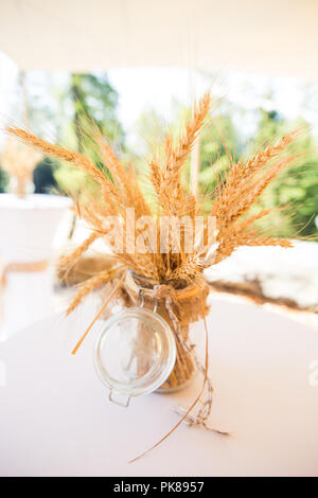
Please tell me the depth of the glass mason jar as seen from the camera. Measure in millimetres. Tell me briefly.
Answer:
404 millimeters from the camera.
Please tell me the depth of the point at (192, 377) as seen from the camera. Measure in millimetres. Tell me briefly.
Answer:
444 millimeters from the camera.
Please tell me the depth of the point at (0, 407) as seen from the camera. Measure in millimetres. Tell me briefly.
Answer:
409 millimeters from the camera.
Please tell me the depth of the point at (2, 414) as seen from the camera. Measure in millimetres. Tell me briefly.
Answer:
399 millimeters from the camera.
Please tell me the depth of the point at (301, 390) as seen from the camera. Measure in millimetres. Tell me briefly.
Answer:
440 millimeters from the camera.
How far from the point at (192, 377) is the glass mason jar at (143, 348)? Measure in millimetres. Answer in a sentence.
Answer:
It's about 89 millimeters.
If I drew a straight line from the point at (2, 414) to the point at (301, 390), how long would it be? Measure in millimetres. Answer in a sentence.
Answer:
It's about 369 millimeters.
